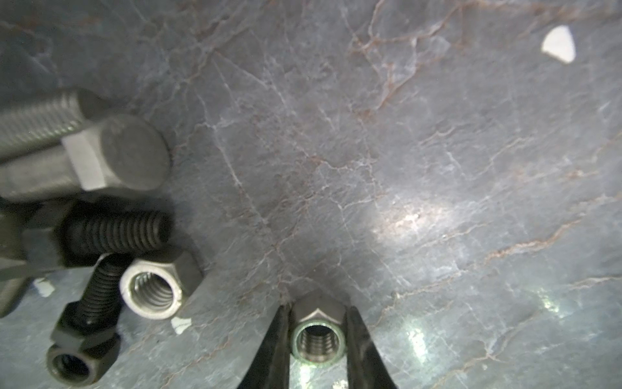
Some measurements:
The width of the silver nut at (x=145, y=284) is 23 mm.
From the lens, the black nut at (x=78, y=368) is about 96 mm away.
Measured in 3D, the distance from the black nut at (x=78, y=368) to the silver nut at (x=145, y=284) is 55 mm.
